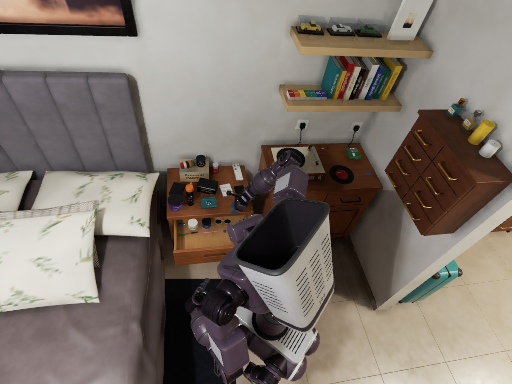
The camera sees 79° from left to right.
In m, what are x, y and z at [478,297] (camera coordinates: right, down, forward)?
(1.787, 0.847, 2.490)

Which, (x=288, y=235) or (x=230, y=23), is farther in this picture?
(x=230, y=23)

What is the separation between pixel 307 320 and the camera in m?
1.098

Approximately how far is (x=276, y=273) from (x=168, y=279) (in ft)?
5.282

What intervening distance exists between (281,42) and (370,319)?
6.470 feet

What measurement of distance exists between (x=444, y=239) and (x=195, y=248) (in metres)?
1.409

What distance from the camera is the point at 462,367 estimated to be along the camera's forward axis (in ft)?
7.013

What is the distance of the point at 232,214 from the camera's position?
2085 mm

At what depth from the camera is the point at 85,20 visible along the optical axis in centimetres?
142.9

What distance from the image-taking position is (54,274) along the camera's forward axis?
1461 millimetres

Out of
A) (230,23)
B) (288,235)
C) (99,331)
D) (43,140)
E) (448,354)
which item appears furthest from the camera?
(448,354)

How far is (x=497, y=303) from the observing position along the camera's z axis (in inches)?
97.50

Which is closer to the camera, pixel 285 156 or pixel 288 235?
pixel 288 235

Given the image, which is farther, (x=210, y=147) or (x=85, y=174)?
(x=210, y=147)

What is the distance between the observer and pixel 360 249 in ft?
8.105

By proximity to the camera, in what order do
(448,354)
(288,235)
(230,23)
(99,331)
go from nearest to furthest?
(288,235) → (99,331) → (230,23) → (448,354)

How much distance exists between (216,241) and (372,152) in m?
1.284

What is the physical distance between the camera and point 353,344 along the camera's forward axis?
2148 millimetres

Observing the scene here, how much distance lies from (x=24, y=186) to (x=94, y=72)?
81.9 centimetres

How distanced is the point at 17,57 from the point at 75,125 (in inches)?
15.51

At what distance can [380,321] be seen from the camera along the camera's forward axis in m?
2.273

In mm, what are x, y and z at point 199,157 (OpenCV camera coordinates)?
(-389, -238, 2135)

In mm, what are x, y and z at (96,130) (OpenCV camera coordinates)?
(-922, -356, 1793)
